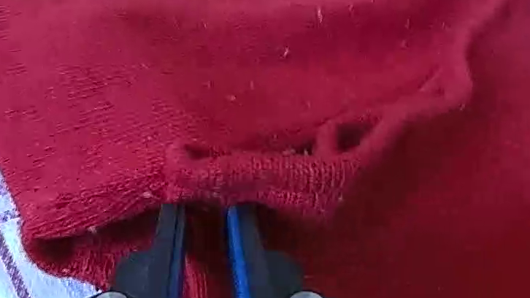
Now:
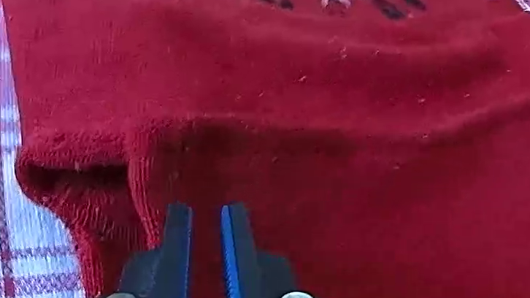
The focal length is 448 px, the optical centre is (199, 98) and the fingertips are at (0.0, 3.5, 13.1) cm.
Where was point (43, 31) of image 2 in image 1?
out of view
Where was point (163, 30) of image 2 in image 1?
[123, 34]
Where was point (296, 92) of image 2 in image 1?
[284, 70]
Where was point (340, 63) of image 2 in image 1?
[319, 26]
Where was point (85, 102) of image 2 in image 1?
[72, 145]
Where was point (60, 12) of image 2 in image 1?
[8, 42]
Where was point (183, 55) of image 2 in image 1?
[155, 59]
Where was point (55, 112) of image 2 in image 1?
[43, 166]
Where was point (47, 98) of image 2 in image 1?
[28, 152]
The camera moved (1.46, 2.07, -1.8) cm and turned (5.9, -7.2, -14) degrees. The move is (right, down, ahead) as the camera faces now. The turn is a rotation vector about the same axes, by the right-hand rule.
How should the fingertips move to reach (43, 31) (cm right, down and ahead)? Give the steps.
Match in image 1: out of view, so can't triangulate
Estimated depth: about 19.4 cm
Right of the camera: about -7.1 cm
Down from the camera: about -3.0 cm
Offset = (right, down, depth) - fingertips = (-7.1, -3.0, 19.4) - (0.0, 3.5, 13.1) = (-7.1, -6.5, 6.3) cm
Between the fingers? no
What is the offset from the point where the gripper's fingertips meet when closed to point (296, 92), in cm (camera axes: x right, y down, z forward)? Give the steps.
Match in image 1: (284, 70)
Lens distortion: small
With the camera's turn undone = (284, 70) rotated by (-5.9, 7.2, 14) degrees = (342, 145)
Parallax in y = 145 - 92 = 53 px
Pixels from centre = 145 - 98 = 47 px
Depth = (focal length * move down - pixels from centre * move ahead) / parallax = (448 * 2.07 - 47 * (-1.8)) / 53 = (927.36 - (-84.6)) / 53 = 1011.96 / 53 = 19.1 cm
Right of the camera = (x - centre x) * depth / focal length = (296 - 199) * 19.1 / 448 = 4.1 cm
Down from the camera = (y - centre y) * depth / focal length = (92 - 98) * 19.1 / 448 = -0.3 cm
Offset = (right, down, depth) - fingertips = (4.1, -0.3, 19.1) - (0.0, 3.5, 13.1) = (4.1, -3.8, 6.0) cm
Between the fingers? no
